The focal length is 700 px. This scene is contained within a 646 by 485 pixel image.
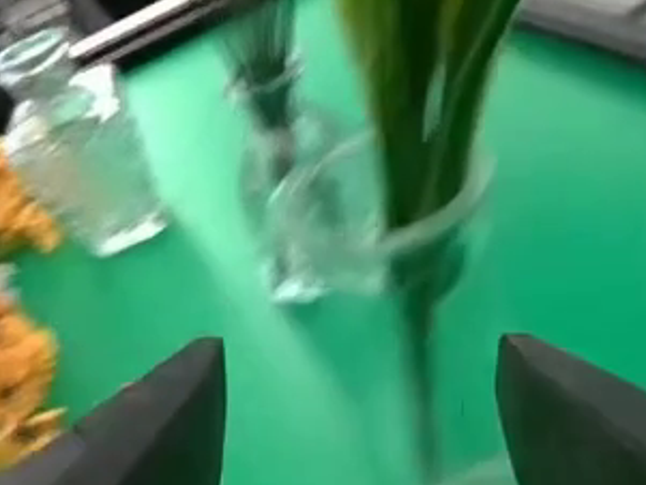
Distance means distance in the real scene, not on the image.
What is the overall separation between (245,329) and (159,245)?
0.364 ft

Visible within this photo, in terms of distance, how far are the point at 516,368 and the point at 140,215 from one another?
35.4 centimetres

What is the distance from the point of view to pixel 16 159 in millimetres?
378

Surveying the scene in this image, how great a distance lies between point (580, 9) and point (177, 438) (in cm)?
46.0

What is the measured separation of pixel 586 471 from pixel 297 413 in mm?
223

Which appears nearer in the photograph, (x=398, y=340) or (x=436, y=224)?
(x=436, y=224)

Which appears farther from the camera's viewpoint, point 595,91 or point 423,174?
point 595,91

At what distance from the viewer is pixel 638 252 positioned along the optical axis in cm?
30.8

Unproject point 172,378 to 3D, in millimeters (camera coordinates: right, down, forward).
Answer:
(-19, 17, 85)

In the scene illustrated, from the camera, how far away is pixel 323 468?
0.881 feet

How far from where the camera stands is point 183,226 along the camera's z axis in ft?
1.43

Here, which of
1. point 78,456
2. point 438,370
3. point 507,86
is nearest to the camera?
point 78,456

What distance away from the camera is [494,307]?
0.31 m

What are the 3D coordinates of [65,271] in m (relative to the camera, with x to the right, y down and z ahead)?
(-0.164, 0.018, 0.433)

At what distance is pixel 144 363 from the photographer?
1.132ft

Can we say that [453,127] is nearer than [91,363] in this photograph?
Yes

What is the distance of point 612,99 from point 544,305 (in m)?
0.16

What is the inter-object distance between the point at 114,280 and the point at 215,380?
339 millimetres

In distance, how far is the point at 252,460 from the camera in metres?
0.28

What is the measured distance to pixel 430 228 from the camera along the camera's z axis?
17.0 cm

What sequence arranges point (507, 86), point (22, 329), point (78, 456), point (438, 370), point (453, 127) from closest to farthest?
1. point (78, 456)
2. point (453, 127)
3. point (438, 370)
4. point (22, 329)
5. point (507, 86)

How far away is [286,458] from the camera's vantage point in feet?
0.91

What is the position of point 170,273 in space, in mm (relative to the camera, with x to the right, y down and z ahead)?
(-89, 18, 400)
